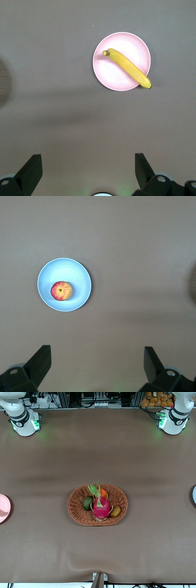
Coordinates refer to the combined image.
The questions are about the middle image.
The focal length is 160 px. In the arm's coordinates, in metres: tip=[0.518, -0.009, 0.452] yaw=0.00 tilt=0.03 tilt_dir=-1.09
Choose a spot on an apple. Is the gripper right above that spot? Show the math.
Apple: at (61, 291)
Going straight down, the gripper lands at: (103, 297)
Offset right in the image ≈ -0.147 m
Offset up in the image ≈ 0.035 m
Image right, in the arm's axes = (cos(yaw), sin(yaw)) = (cos(0.00), sin(0.00)) = (1.000, 0.000)
Image up, in the arm's axes = (-sin(yaw), cos(yaw)) = (0.000, 1.000)
Move = offset right × image right + offset up × image up = -0.147 × (1.000, 0.000) + 0.035 × (0.000, 1.000) = (-0.147, 0.035) m
Target = tip + move = (0.518, -0.009) + (-0.147, 0.035) = (0.371, 0.026) m
Length of the move = √((-0.147)² + 0.035²) = 0.151 m
Lined up (within 0.02 m)? 0.151 ≥ 0.02, so no
